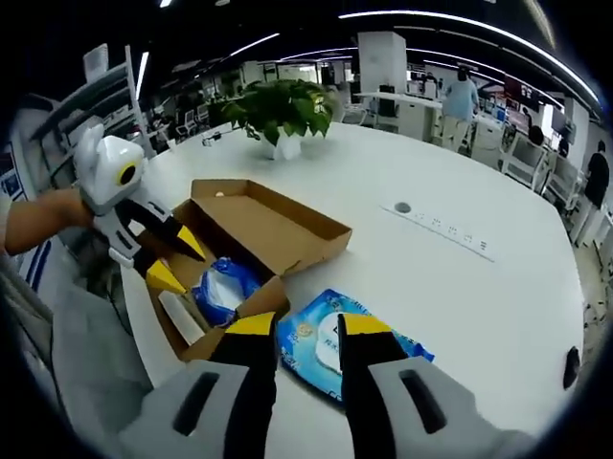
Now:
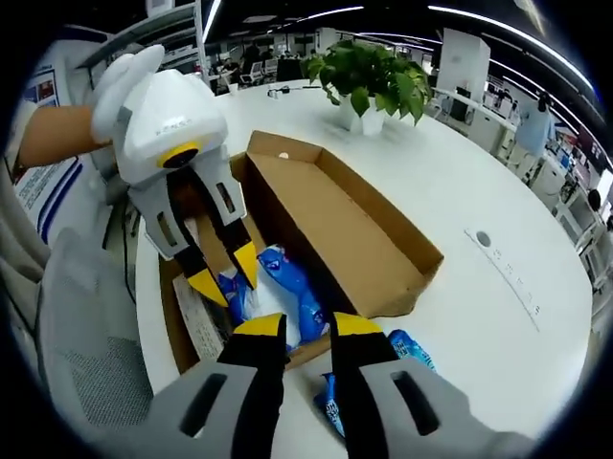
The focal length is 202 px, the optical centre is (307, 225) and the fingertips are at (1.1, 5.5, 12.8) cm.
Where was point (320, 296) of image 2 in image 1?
[258, 279]
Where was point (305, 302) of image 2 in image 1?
[249, 286]
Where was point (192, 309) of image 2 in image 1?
[174, 308]
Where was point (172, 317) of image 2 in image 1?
[165, 319]
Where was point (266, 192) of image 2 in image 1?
[211, 223]
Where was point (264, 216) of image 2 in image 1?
[213, 240]
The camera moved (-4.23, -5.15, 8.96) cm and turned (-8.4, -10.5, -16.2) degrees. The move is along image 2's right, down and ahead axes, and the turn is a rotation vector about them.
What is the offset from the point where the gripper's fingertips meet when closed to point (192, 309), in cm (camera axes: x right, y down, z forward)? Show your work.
In image 1: (174, 308)
Lens distortion: large, but it has little effect on this depth
Without the rotation = (174, 308) rotated by (8.4, 10.5, 16.2) degrees = (214, 239)
Parallax in y = 239 - 309 = -70 px
Pixels from centre = 239 - 225 = 14 px
Depth = (focal length * move down - pixels from centre * move ahead) / parallax = (202 * (-5.15) - 14 * 8.96) / (-70) = (-1040.3 - 125.44) / (-70) = -1165.74 / (-70) = 16.7 cm
Right of the camera ~ -11.6 cm
Down from the camera ~ 8.5 cm
From the fingertips = (right, down, depth) - fingertips = (-11.6, 8.5, 16.7) - (1.1, 5.5, 12.8) = (-12.7, 3.0, 3.9) cm
If I closed now, would that point be between the fingertips? no
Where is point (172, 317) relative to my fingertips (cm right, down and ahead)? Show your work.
In image 1: (165, 319)
Lens distortion: too large to triangulate
Depth by eye ~ 14.5 cm
Right of the camera ~ -12.7 cm
Down from the camera ~ 8.7 cm
From the fingertips = (right, down, depth) - fingertips = (-12.7, 8.7, 14.5) - (1.1, 5.5, 12.8) = (-13.8, 3.2, 1.7) cm
If I closed now, would that point be between the fingertips? no
